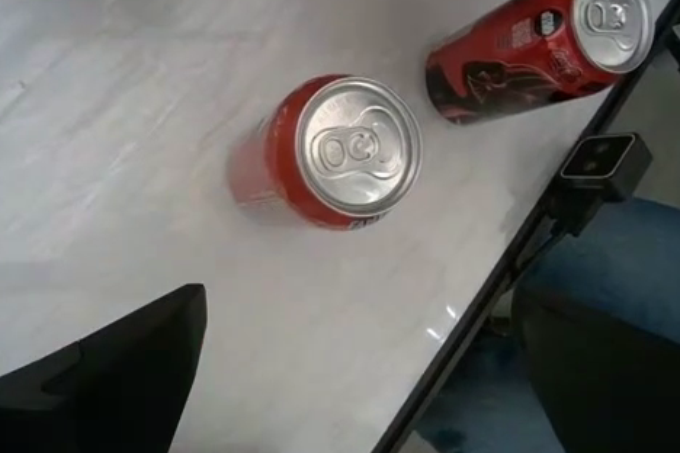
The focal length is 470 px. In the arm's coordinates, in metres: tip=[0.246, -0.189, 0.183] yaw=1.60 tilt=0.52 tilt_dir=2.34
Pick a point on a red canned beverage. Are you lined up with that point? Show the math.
Red canned beverage: at (548, 50)
Spot straight below the gripper: (209, 250)
Gap right in the image ~ 0.143 m
Gap up in the image ~ 0.101 m
Image right, in the arm's axes = (cos(yaw), sin(yaw)) = (cos(1.60), sin(1.60)) = (-0.029, 1.000)
Image up, in the arm's axes = (-sin(yaw), cos(yaw)) = (-1.000, -0.029)
Move = gap right * image right + gap up * image up = 0.143 * (-0.029, 1.000) + 0.101 * (-1.000, -0.029) = (-0.105, 0.140) m
Goal = tip + move = (0.246, -0.189) + (-0.105, 0.140) = (0.141, -0.049) m
Length of the move = sqrt((-0.105)**2 + 0.140**2) = 0.175 m
Lined up (within 0.02 m)? 0.175 >= 0.02, so no
